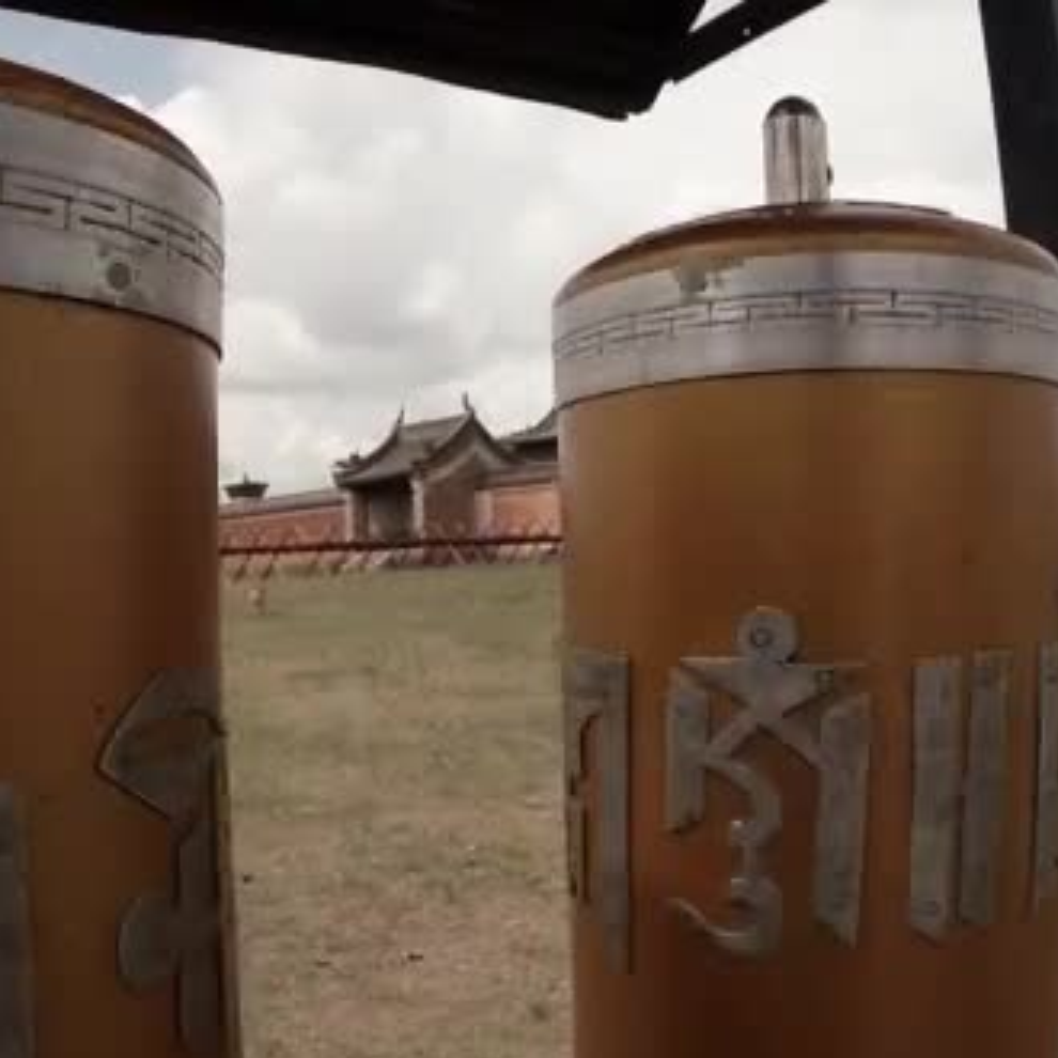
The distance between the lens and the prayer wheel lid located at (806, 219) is 1.65 meters.
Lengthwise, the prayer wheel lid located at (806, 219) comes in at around 0.40 meters.
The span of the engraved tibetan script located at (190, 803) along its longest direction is 0.29 meters.
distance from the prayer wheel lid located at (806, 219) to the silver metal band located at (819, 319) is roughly 0.09 meters
